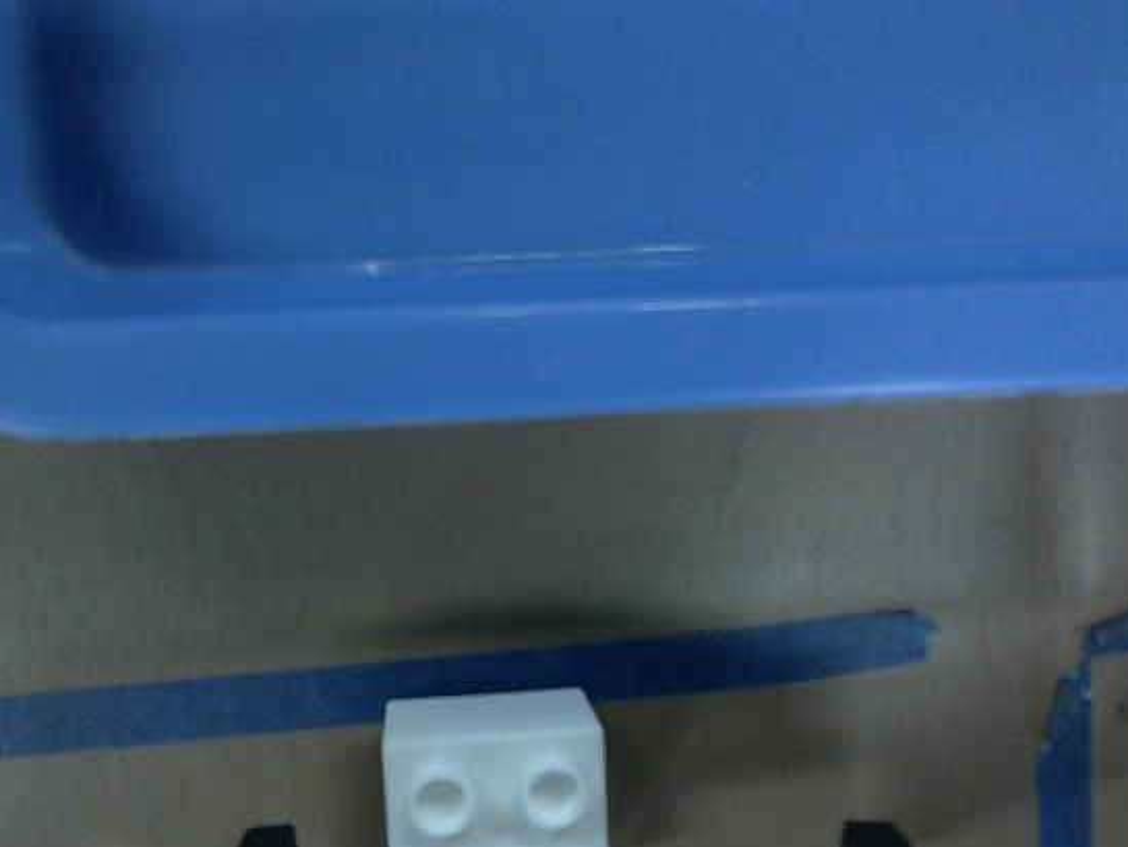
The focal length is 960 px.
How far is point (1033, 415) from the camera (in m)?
0.163
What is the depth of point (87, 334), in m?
0.122
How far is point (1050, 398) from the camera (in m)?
0.163
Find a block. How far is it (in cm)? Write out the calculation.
Location: (491, 775)
Opposite edges: (389, 826), (605, 813)
Size in the image = √((605 − 389)² + (826 − 813)²) = 216 px
Physical size ≈ 3.3 cm
Depth = focal length × physical size ÷ size in the image = 960 × 3.3 ÷ 216 = 14.7 cm
